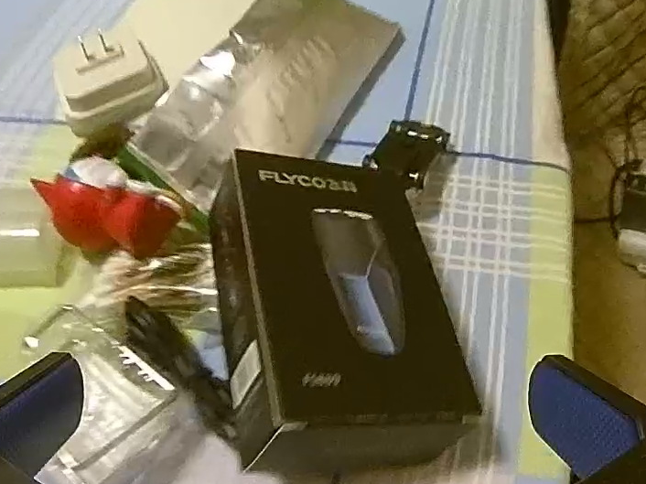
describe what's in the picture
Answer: A black FLYCO box lies on a checked tablecloth among a white plug adapter, a silvery bag, a red-and-white item, a black cable and some clear plastic, with blue gripper tips at the lower corners.
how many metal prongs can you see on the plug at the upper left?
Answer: There are two prongs.
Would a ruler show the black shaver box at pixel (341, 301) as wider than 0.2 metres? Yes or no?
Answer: no
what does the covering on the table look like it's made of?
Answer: Fabric or thin plastic sheet
